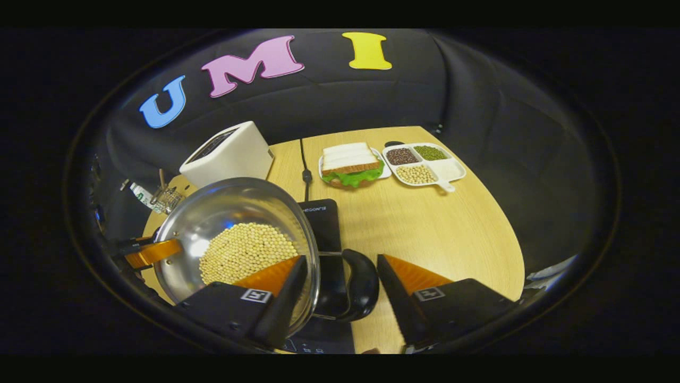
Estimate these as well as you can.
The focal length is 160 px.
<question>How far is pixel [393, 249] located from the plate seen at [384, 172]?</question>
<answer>~16.3 centimeters</answer>
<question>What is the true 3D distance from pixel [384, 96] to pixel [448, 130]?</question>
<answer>~34.7 centimeters</answer>
